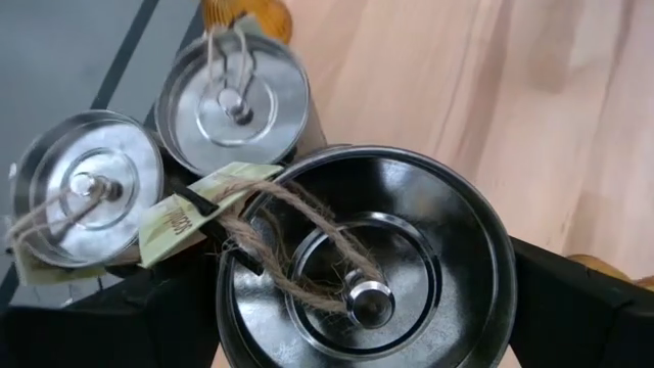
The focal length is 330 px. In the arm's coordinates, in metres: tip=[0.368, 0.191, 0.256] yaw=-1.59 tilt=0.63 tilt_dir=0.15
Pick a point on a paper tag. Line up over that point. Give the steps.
Paper tag: pixel (171, 221)
Where the gripper would land: (360, 244)
Gap right in the picture ≈ -0.046 m
Gap up in the picture ≈ 0.003 m
Picture right, in the arm's axes = (cos(yaw), sin(yaw)) = (cos(-1.59), sin(-1.59)) = (-0.019, -1.000)
Picture up, in the arm's axes = (-sin(yaw), cos(yaw)) = (1.000, -0.019)
Move = gap right × picture right + gap up × picture up = -0.046 × (-0.019, -1.000) + 0.003 × (1.000, -0.019) = (0.004, 0.046) m
Target = tip + move = (0.368, 0.191) + (0.004, 0.046) = (0.372, 0.237) m
Length of the move = √(0.004² + 0.046²) = 0.046 m
Lined up before moving (within 0.02 m)? 0.046 ≥ 0.02, so no
